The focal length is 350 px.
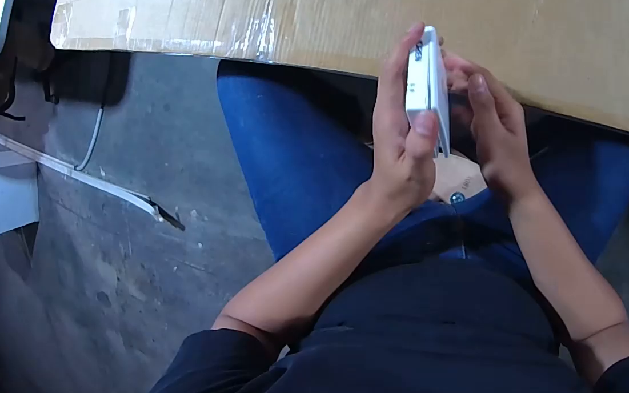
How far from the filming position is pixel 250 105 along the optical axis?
52.6 cm

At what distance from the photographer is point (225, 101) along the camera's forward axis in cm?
57.2

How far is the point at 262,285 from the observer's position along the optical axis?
38.8cm

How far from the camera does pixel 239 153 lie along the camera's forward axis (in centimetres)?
56.1

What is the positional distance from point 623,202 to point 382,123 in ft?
1.411

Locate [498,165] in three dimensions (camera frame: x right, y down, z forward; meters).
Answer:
(0.175, -0.027, 0.304)

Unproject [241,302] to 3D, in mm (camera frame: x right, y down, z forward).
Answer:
(-89, 125, 397)

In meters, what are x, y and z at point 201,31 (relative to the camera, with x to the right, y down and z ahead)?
(-0.176, -0.235, 0.464)

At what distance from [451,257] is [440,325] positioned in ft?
0.333

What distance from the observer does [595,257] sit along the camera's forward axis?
408 millimetres

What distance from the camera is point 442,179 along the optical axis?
556 millimetres

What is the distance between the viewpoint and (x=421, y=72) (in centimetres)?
24.7

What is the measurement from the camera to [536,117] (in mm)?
591

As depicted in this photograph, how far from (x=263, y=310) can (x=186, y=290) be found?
1293 millimetres

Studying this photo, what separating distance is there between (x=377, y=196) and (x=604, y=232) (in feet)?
1.256

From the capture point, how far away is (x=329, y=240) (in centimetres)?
36.4

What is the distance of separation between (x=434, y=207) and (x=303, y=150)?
0.666 ft
